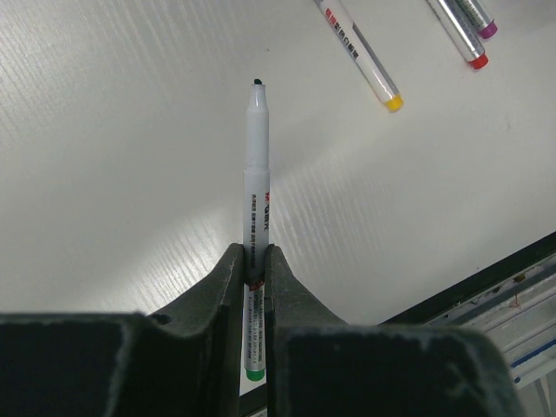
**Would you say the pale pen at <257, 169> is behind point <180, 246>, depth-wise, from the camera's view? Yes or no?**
no

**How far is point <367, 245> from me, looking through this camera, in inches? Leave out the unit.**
9.4

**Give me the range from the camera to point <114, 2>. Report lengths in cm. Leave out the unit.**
17.1

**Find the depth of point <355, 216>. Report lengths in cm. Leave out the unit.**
23.1

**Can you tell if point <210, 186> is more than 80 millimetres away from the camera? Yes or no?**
yes

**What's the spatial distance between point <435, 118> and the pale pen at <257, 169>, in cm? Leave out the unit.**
15.1

